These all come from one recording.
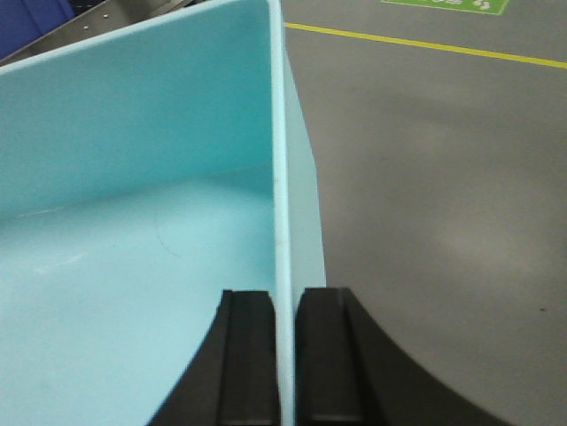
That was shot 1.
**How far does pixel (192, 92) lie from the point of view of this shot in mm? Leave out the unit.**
215

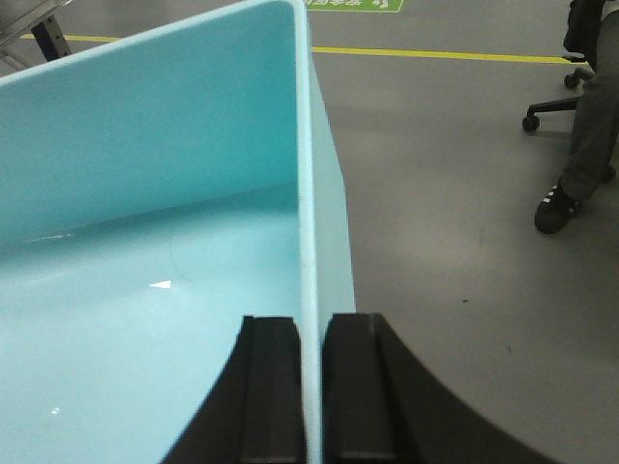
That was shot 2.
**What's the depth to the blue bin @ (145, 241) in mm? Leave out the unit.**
271

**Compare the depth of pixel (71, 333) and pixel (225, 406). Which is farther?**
pixel (71, 333)

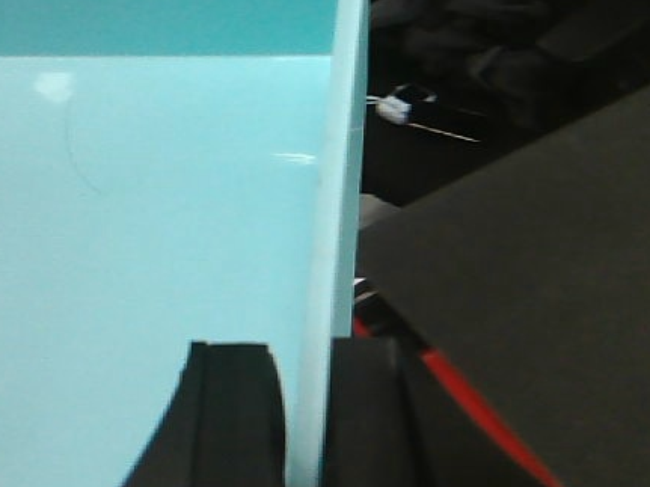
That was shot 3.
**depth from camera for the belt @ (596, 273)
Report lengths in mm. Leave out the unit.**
591

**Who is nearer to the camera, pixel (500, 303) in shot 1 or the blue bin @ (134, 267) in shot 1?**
blue bin @ (134, 267) in shot 1

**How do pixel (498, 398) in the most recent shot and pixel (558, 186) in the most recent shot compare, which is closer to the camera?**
pixel (498, 398) in the most recent shot

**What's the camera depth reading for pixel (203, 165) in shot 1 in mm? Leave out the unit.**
265

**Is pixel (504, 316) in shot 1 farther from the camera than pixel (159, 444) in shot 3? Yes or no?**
yes

